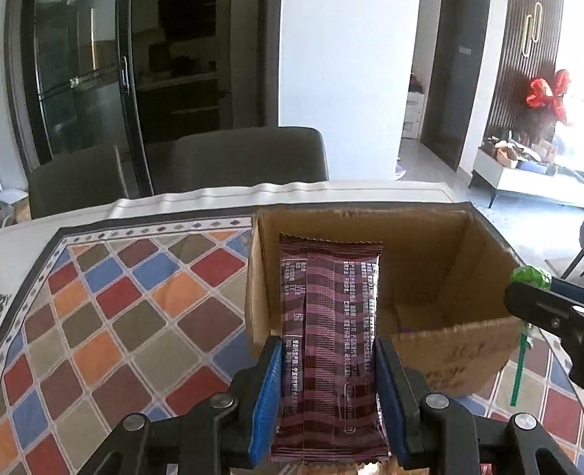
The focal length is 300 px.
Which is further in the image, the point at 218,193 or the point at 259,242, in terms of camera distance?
the point at 218,193

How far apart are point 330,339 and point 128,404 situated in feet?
0.97

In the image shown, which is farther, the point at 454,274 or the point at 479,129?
the point at 479,129

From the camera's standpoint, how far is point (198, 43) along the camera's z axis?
8.920ft

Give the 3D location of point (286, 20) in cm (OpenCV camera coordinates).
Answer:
(-5.6, -91.6, 103.0)

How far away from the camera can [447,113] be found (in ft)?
9.17

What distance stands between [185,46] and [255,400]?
364.6cm

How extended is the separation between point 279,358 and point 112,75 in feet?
11.28

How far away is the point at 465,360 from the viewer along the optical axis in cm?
19.3

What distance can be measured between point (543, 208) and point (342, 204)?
2.72 metres

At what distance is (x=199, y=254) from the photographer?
476 millimetres

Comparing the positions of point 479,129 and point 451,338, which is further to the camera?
point 479,129

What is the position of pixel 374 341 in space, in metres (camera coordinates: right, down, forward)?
(0.032, 0.041, 0.111)

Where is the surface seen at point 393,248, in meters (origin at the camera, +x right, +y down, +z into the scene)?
(0.107, 0.011, 0.306)

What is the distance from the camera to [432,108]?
3024mm

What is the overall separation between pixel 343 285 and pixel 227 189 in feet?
1.88

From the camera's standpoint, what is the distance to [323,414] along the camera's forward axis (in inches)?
4.02

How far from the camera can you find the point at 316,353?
4.34 inches

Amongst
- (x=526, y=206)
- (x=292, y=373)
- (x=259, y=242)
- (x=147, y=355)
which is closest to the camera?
(x=292, y=373)

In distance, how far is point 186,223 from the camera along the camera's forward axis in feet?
1.82

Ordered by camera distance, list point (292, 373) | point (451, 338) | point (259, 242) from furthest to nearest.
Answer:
point (259, 242), point (451, 338), point (292, 373)

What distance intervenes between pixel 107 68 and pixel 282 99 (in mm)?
2535

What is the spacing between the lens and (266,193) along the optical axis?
0.64 metres
